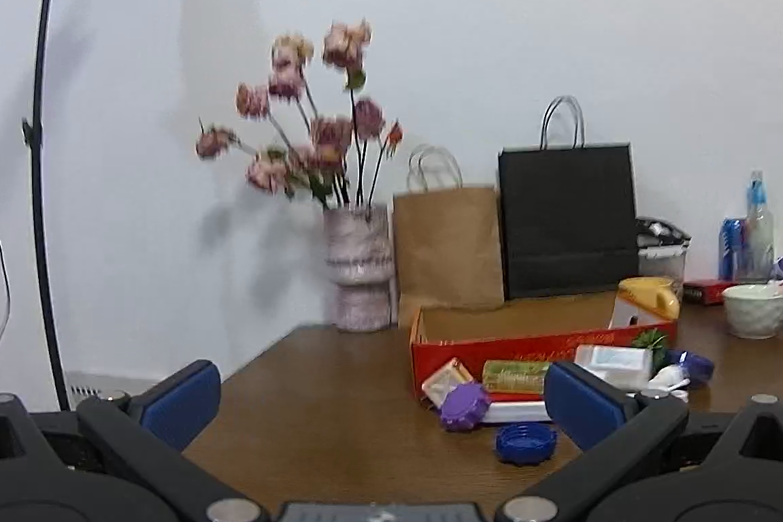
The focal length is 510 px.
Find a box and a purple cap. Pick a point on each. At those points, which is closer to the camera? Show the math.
Box: at (505, 324), depth ≈ 78.0 cm
Purple cap: at (463, 410), depth ≈ 47.1 cm
Comparison: 47.1 < 78.0
Closer to the camera: purple cap
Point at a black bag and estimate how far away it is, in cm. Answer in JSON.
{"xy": [565, 201], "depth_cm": 88.8}
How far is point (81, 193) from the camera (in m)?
1.169
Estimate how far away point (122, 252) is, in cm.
115.7
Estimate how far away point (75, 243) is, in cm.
117.9
